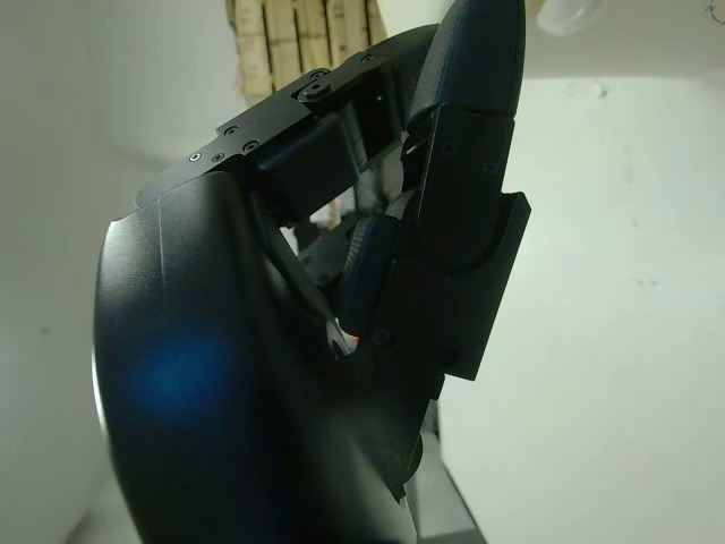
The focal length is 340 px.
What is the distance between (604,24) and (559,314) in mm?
253

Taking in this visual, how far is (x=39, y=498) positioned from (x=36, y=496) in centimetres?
2.0

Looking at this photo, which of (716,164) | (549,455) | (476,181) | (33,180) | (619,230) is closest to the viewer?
(476,181)

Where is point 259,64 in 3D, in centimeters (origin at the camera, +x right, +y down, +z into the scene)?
(-93.5, -198.4, 335.1)

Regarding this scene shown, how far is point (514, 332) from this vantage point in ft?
1.303

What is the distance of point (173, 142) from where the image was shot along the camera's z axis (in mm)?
3031

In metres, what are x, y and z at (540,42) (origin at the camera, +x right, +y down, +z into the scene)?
(0.075, -0.088, 0.134)

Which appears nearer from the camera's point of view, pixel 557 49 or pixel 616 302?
pixel 557 49

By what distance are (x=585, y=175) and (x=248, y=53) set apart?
3837 mm

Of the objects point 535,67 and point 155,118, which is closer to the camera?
point 535,67

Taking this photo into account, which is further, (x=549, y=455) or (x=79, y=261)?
(x=79, y=261)

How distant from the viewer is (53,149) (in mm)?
2450

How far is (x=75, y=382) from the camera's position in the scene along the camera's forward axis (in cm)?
262.5

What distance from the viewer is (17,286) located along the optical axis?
237.5cm

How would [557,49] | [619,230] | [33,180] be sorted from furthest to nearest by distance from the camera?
1. [33,180]
2. [619,230]
3. [557,49]

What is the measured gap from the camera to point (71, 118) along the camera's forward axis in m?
2.509

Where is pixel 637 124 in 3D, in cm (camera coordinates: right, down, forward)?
(19.0, -9.3, 22.2)

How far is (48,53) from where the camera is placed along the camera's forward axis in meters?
2.326

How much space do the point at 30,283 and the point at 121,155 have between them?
1.185 metres

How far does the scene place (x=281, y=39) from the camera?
3.343 meters

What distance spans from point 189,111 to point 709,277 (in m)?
3.646

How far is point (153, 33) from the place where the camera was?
2.802m

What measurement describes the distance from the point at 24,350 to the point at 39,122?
65.18 inches
